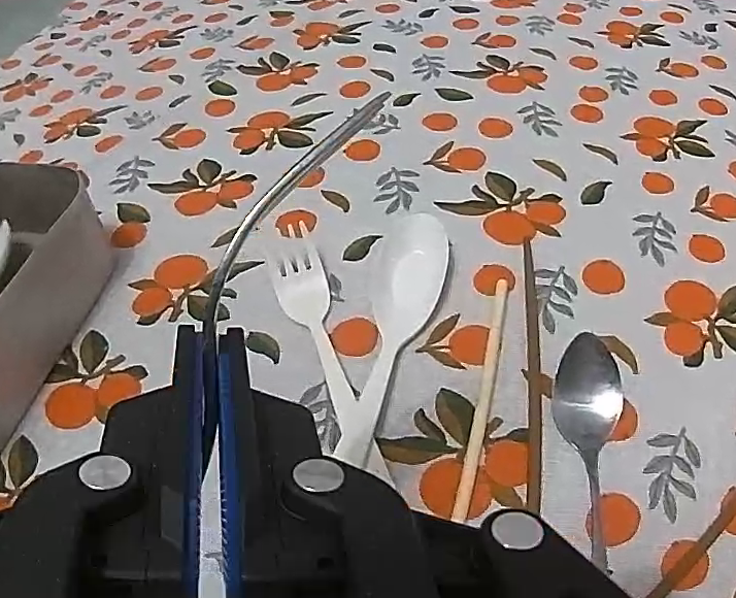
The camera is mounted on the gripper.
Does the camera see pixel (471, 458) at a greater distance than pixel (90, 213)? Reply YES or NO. NO
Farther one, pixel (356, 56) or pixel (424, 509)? Pixel (356, 56), I'd say.
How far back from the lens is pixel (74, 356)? I'd say 27.7 centimetres.
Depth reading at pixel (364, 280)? About 29.7 centimetres.
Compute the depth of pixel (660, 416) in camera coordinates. It's about 23.4 centimetres away.
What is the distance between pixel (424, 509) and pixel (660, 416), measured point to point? About 10.0 centimetres, straight-line.
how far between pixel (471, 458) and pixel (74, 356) approx 18.4 centimetres
